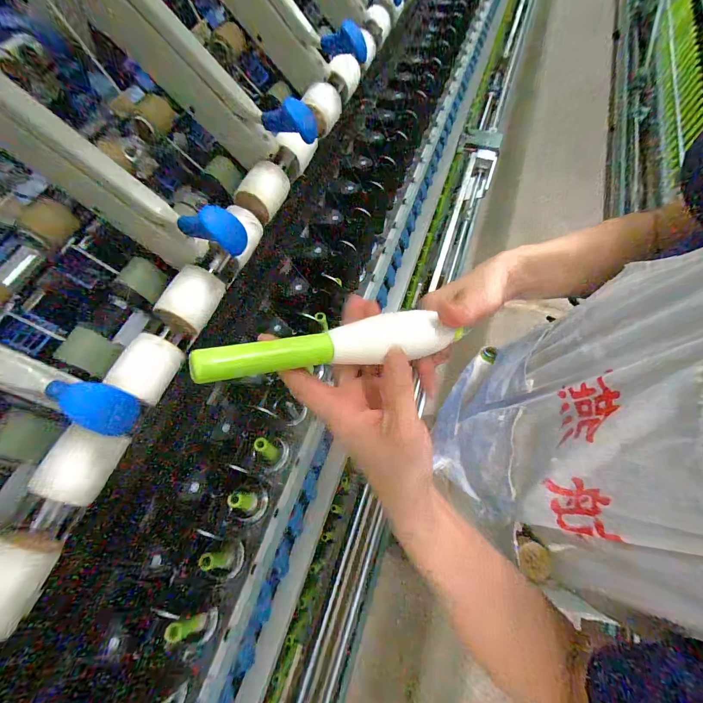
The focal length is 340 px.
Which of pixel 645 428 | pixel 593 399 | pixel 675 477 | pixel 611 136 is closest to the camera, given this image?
pixel 675 477

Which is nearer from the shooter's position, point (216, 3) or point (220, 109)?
point (220, 109)

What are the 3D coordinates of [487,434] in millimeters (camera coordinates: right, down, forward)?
(157, 96, 397)

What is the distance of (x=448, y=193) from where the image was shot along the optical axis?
129.1 cm

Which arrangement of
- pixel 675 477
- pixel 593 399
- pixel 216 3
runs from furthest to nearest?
pixel 216 3 → pixel 593 399 → pixel 675 477

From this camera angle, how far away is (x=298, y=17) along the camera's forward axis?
0.349 meters

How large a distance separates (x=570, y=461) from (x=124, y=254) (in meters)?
0.407

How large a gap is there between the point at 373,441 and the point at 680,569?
18.3 centimetres

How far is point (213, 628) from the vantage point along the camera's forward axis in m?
0.415

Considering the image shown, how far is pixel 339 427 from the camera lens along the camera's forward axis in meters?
0.228

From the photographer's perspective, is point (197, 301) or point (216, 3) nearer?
point (197, 301)

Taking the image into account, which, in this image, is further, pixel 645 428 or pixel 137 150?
pixel 137 150

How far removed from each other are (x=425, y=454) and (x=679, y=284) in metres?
0.207

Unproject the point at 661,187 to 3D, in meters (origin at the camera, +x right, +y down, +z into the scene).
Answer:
(1.485, -0.786, 1.642)

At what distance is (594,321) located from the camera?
295 mm

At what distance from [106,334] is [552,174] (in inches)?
77.30

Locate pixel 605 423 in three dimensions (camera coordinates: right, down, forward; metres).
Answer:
(0.190, 0.053, 0.256)

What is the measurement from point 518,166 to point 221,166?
164.7 centimetres

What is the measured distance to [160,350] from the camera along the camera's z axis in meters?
0.262

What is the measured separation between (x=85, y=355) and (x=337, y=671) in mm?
1134

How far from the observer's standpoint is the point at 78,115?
30.1 cm

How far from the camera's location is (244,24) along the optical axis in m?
0.364

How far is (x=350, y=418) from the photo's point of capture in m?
0.228
